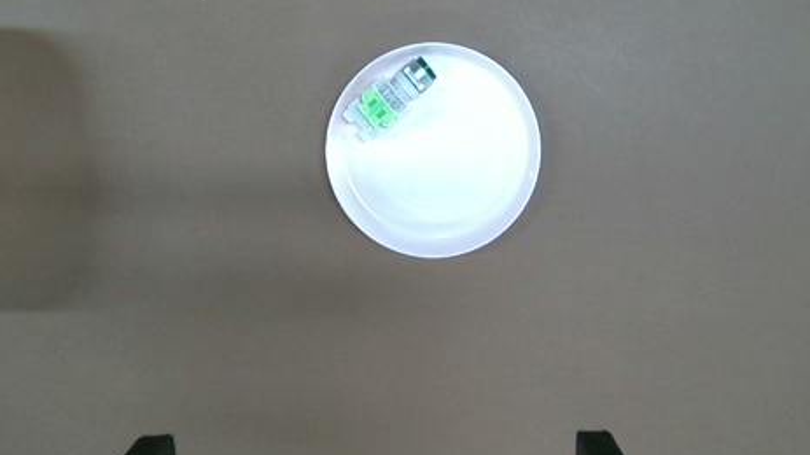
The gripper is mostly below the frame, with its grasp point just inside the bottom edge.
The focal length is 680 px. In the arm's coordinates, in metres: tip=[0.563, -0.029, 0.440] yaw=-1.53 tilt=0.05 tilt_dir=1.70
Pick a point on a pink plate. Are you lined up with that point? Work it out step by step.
Pink plate: at (462, 207)
Spot straight below the gripper: (430, 206)
Offset right in the image ~ 0.028 m
Offset up in the image ~ -0.001 m
Image right, in the arm's axes = (cos(yaw), sin(yaw)) = (cos(-1.53), sin(-1.53)) = (0.041, -0.999)
Image up, in the arm's axes = (-sin(yaw), cos(yaw)) = (0.999, 0.041)
Move = offset right * image right + offset up * image up = 0.028 * (0.041, -0.999) + (-0.001) * (0.999, 0.041) = (0.000, -0.028) m
Target = tip + move = (0.563, -0.029) + (0.000, -0.028) = (0.563, -0.057) m
Distance to move = sqrt(0.000**2 + (-0.028)**2) = 0.028 m
Lined up (within 0.02 m)? 0.028 >= 0.02, so no
